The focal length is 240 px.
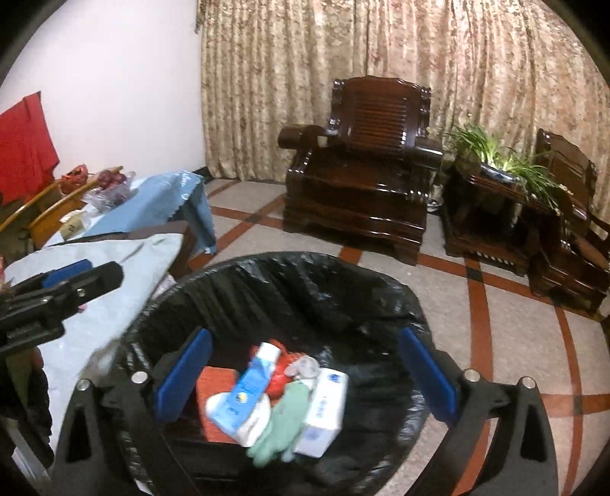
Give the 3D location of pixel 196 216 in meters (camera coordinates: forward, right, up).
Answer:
(1.083, -0.550, 0.224)

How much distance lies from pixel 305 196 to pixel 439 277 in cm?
82.1

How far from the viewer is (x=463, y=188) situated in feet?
3.460

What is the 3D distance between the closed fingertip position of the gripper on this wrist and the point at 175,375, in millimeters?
78

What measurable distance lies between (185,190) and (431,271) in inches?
49.43

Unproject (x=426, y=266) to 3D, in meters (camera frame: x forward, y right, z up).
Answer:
(1.112, 0.633, -0.034)

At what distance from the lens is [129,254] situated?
390 mm

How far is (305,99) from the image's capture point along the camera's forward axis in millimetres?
1657

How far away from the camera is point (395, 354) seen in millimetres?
198

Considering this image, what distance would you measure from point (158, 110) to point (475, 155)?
260.0cm

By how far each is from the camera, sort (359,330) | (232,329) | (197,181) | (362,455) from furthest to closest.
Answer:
(197,181) > (232,329) > (359,330) > (362,455)

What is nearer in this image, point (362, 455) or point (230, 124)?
point (362, 455)

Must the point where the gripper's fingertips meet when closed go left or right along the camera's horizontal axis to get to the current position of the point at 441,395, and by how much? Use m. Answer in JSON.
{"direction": "right", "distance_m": 0.047}

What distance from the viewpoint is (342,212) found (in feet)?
3.855

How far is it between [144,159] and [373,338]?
7.681ft

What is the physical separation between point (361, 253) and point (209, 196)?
1.543 m

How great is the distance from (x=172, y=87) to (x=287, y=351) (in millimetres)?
2579

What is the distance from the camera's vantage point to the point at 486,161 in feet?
3.103

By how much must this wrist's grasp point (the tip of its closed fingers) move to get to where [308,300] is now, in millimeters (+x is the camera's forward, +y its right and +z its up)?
(199, 2, -21)

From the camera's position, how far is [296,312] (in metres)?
0.339

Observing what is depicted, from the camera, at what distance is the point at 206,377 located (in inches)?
11.79

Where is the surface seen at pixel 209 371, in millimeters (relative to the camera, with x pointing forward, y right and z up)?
(307, -146, -169)

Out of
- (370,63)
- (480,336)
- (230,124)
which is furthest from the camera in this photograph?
(230,124)

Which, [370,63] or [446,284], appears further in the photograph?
[370,63]

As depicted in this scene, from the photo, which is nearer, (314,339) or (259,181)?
(314,339)

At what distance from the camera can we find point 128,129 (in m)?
1.354

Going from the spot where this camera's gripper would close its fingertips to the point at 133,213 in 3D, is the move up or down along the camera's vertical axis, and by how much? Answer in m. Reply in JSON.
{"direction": "up", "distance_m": 0.190}
